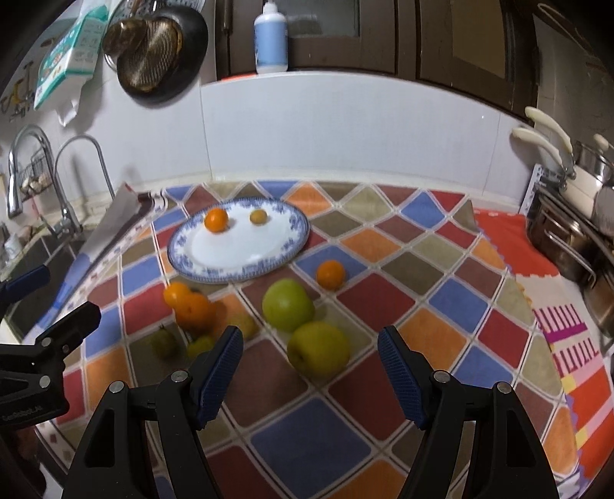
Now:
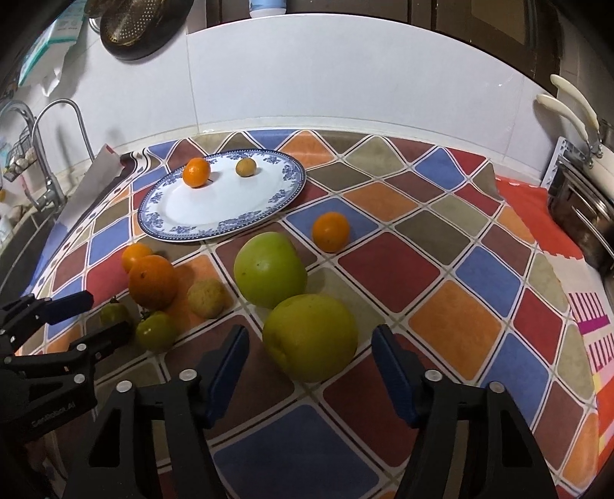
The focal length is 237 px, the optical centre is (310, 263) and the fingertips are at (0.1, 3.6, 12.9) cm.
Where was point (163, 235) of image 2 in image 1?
[196, 276]
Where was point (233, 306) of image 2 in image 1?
[260, 332]
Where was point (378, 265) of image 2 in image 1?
[367, 298]
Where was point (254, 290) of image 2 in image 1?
[279, 320]
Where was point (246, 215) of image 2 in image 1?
[263, 262]
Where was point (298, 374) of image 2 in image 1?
[311, 375]
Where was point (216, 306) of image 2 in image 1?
[247, 333]
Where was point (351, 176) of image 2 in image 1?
[346, 223]
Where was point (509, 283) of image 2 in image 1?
[477, 306]
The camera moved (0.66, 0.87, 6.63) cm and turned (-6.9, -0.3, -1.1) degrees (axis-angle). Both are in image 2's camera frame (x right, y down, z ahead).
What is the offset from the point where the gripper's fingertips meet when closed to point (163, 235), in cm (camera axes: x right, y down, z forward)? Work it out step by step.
In image 1: (196, 276)
Lens distortion: too large to triangulate
Depth: about 20.0 cm
Right of the camera: about -14.5 cm
Down from the camera: about -2.8 cm
Offset = (right, down, depth) - fingertips = (-14.5, -2.8, 20.0) - (0.1, 3.6, 12.9) = (-14.6, -6.4, 7.1) cm
Between the fingers? no
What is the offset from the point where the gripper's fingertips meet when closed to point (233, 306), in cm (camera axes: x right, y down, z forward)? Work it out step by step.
In image 1: (260, 332)
Lens distortion: small
Without the rotation = (260, 332) rotated by (6.9, 0.3, 1.1) degrees = (262, 301)
Parallax in x = 262 - 233 = 29 px
Pixels from centre = 262 - 310 = -48 px
Depth = (focal length * move right - pixels from centre * move ahead) / parallax = (237 * 0.66 - (-48) * 6.63) / 29 = (156.42 - (-318.24)) / 29 = 474.66 / 29 = 16.4 cm
Right of the camera: about -5.5 cm
Down from the camera: about 3.1 cm
Offset = (right, down, depth) - fingertips = (-5.5, 3.1, 16.4) - (0.1, 3.6, 12.9) = (-5.6, -0.5, 3.5) cm
Between the fingers? no
